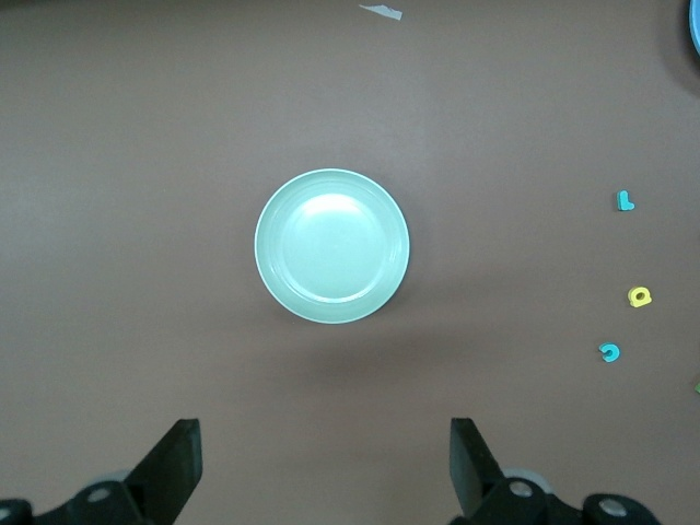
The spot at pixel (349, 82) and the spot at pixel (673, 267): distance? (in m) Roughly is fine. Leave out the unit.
0.48
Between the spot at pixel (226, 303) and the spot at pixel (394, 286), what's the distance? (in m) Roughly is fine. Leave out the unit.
0.23
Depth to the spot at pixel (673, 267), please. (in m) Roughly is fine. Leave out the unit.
0.55
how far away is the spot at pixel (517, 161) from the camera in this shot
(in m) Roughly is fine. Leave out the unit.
0.54
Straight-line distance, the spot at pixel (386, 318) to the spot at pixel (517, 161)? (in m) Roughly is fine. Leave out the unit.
0.27
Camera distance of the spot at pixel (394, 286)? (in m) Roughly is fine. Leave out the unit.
0.55
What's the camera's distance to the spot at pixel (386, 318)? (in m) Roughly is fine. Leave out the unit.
0.57
